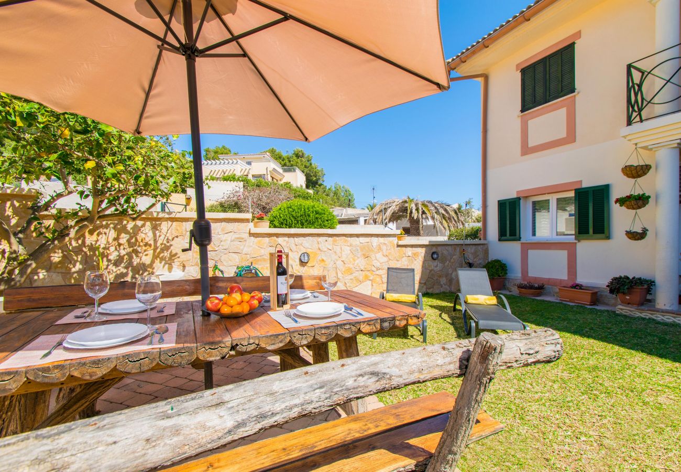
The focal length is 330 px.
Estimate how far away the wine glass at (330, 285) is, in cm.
227.0
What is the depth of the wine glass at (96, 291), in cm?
172.9
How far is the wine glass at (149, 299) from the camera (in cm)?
169.2
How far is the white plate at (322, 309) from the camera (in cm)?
188.2
